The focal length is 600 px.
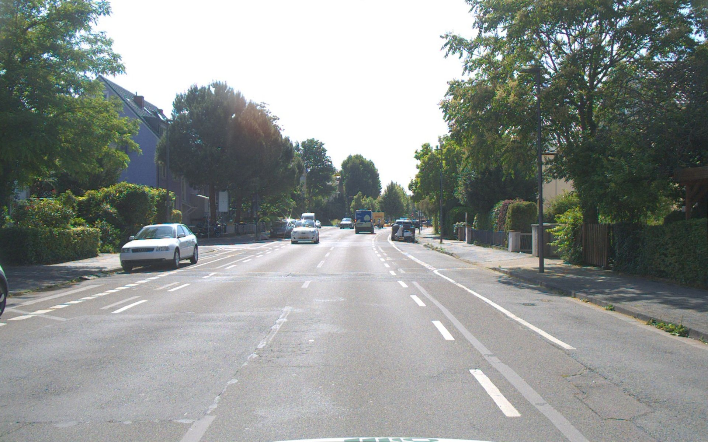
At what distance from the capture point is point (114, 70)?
68.7 feet

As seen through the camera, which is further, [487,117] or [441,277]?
[487,117]

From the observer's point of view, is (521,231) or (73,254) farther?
(521,231)

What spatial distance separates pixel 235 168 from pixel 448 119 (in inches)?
1150

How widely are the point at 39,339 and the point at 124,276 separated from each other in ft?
30.4

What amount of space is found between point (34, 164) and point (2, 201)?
1.58 metres

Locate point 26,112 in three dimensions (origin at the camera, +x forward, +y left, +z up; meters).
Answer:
(17.17, 9.61, 2.87)

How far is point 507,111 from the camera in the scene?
1733cm

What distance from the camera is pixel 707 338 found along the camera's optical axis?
806 cm

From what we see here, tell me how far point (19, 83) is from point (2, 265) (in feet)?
36.3

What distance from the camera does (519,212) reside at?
92.9ft

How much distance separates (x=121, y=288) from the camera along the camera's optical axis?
1301 centimetres

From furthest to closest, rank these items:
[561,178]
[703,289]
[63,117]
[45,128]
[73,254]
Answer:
[73,254]
[45,128]
[63,117]
[561,178]
[703,289]

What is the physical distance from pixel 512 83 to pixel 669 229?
5.95 metres

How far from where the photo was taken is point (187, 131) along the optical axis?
154 ft

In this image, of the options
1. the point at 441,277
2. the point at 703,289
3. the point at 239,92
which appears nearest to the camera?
the point at 703,289

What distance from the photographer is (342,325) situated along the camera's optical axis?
27.1 feet

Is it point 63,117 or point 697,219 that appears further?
point 63,117

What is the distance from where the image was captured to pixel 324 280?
48.6ft

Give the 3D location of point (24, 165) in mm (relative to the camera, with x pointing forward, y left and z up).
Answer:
(20394, 11484, 1686)

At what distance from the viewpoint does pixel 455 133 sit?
19320 millimetres

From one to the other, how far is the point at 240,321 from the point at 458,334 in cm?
309

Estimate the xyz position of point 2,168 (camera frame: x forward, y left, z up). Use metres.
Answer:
(19.02, 11.41, 1.49)
